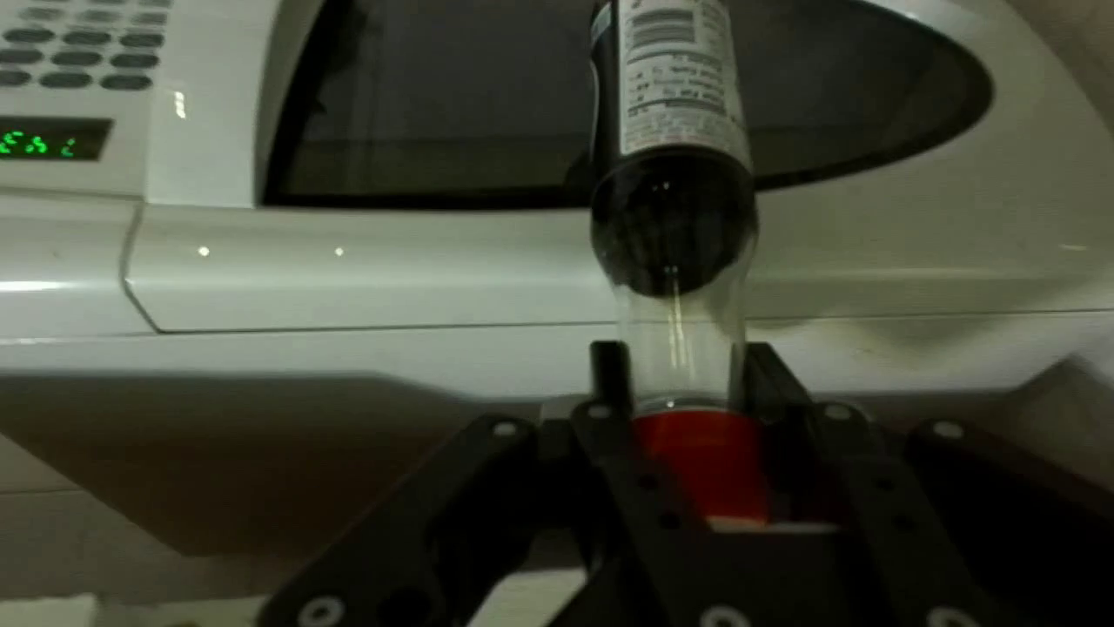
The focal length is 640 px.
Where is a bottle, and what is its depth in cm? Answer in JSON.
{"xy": [674, 216], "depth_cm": 16.1}
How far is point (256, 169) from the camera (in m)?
0.20
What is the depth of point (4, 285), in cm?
18.0
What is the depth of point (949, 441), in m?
0.12
